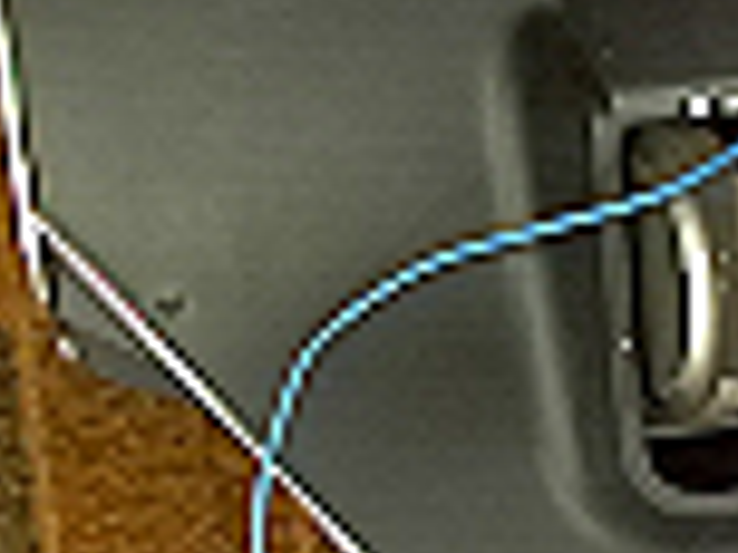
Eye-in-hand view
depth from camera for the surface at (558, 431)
~37.5 cm.
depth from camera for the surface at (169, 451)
~69.0 cm.
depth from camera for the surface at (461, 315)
~37.4 cm.
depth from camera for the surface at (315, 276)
~37.8 cm.
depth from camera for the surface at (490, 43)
~37.7 cm.
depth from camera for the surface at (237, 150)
~37.8 cm.
